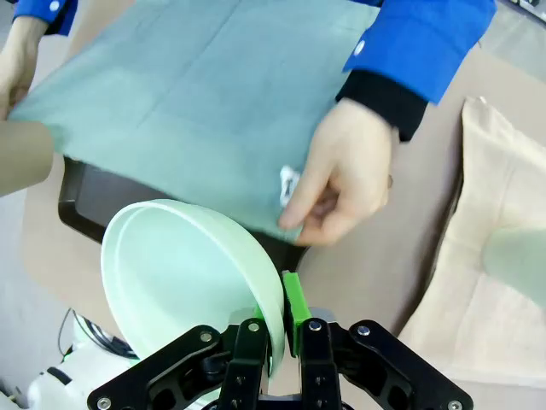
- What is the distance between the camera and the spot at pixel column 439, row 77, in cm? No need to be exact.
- 20 centimeters.
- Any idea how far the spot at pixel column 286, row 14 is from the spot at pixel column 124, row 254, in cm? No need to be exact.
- 38 centimeters.
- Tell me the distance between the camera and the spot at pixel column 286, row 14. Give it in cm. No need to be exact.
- 38 centimeters.
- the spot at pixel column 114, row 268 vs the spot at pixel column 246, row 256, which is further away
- The spot at pixel column 114, row 268.
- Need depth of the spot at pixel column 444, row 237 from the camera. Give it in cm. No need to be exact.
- 33 centimeters.
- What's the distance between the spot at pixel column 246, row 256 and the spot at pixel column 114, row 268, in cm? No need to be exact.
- 10 centimeters.
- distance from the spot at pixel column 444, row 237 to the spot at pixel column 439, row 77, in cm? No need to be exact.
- 20 centimeters.
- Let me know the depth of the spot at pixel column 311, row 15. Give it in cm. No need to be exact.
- 37 centimeters.
